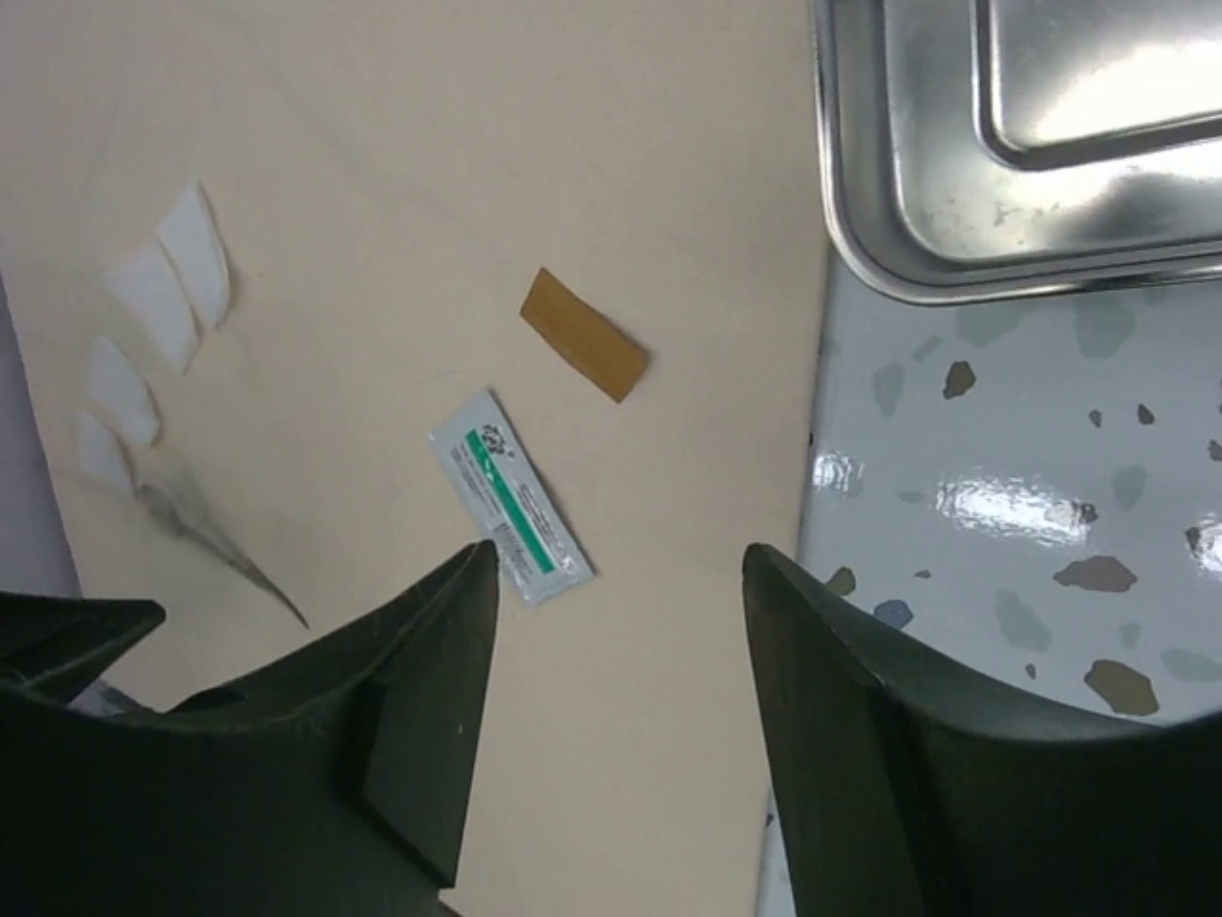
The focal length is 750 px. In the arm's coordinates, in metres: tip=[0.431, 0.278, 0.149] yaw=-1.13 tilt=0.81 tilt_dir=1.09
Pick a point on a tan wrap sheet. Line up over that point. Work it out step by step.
Tan wrap sheet: at (396, 157)
Going straight down, the gripper lands at: (829, 437)
Error right in the image ≈ -0.189 m
Error up in the image ≈ 0.101 m
Image right, in the arm's axes = (cos(yaw), sin(yaw)) = (cos(-1.13), sin(-1.13)) = (0.427, -0.904)
Image up, in the arm's axes = (-sin(yaw), cos(yaw)) = (0.904, 0.427)
Move = error right * image right + error up * image up = -0.189 * (0.427, -0.904) + 0.101 * (0.904, 0.427) = (0.011, 0.214) m
Target = tip + move = (0.431, 0.278) + (0.011, 0.214) = (0.442, 0.492) m
Length of the move = sqrt(0.011^2 + 0.214^2) = 0.214 m
Lined up already (within 0.02 m)? 0.214 >= 0.02, so no
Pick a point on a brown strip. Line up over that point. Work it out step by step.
Brown strip: at (592, 344)
Going straight down, the gripper lands at: (829, 437)
Error right in the image ≈ -0.092 m
Error up in the image ≈ 0.027 m
Image right, in the arm's axes = (cos(yaw), sin(yaw)) = (cos(-1.13), sin(-1.13)) = (0.427, -0.904)
Image up, in the arm's axes = (-sin(yaw), cos(yaw)) = (0.904, 0.427)
Move = error right * image right + error up * image up = -0.092 * (0.427, -0.904) + 0.027 * (0.904, 0.427) = (-0.015, 0.095) m
Target = tip + move = (0.431, 0.278) + (-0.015, 0.095) = (0.416, 0.373) m
Length of the move = sqrt((-0.015)^2 + 0.095^2) = 0.096 m
Lined up already (within 0.02 m)? 0.096 >= 0.02, so no
